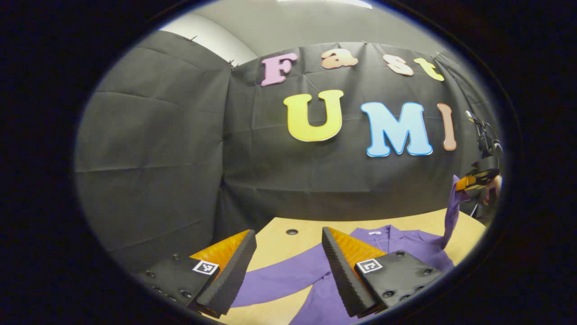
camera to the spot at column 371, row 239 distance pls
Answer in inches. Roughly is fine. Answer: Around 18 inches.
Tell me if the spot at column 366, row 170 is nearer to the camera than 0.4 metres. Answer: nope
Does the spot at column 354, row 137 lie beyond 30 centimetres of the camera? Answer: yep
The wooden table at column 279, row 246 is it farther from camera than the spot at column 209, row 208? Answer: nope
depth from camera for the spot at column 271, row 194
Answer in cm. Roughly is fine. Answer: It's 85 centimetres away.
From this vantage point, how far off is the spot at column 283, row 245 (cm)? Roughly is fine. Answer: Maybe 51 centimetres.
